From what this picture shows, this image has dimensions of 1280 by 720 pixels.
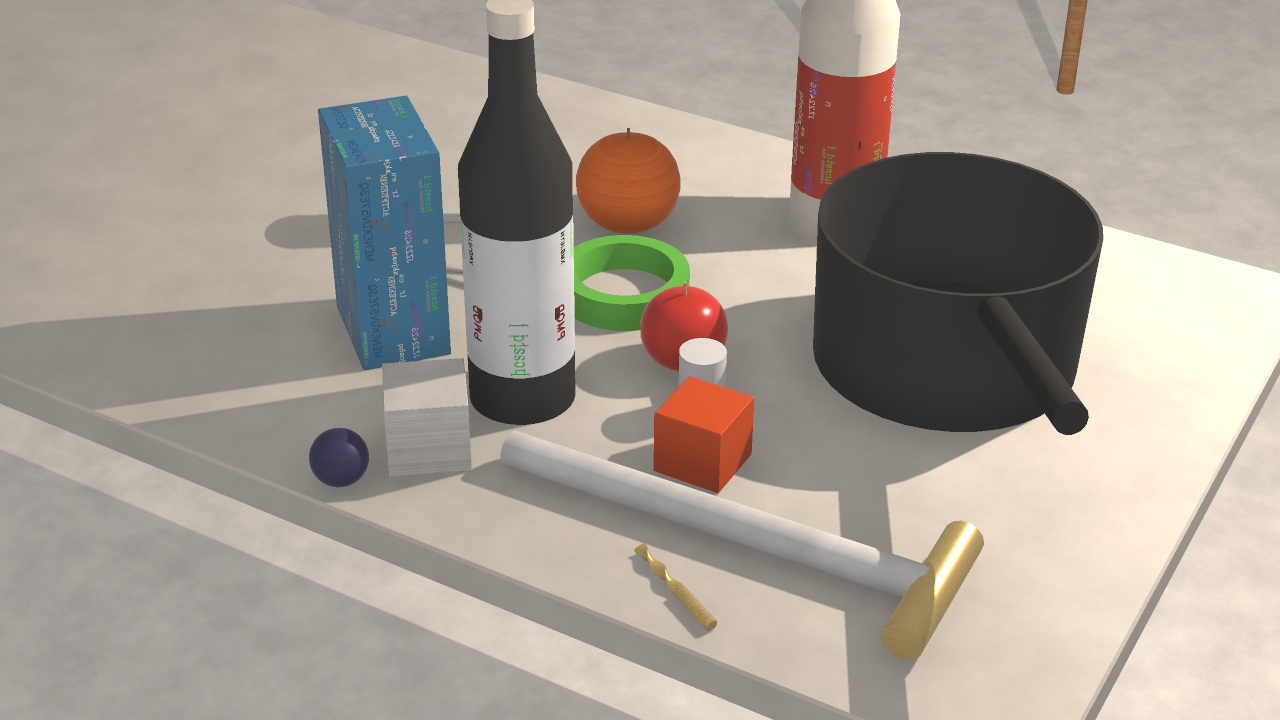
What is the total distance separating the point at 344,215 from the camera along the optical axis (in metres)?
1.360

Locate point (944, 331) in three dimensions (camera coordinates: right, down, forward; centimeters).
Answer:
(20.6, -1.9, 130.9)

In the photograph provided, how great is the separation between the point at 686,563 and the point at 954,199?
1.315 ft

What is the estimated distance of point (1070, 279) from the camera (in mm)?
1310

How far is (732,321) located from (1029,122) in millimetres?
1695

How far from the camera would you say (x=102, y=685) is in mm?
2001

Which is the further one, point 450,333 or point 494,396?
point 450,333

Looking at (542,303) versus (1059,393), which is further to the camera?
(542,303)

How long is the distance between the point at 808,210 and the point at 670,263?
5.23 inches

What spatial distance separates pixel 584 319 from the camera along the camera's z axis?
1465mm

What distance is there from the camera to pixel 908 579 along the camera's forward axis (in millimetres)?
1196

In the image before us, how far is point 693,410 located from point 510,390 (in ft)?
0.448

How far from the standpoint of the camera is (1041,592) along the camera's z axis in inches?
48.01

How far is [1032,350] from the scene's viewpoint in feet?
3.964

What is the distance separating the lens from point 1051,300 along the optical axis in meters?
1.309

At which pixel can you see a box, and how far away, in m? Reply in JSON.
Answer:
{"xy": [386, 230], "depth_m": 1.354}

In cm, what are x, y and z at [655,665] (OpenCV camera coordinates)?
(1.0, 18.8, 119.5)

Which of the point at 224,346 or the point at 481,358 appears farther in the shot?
the point at 224,346
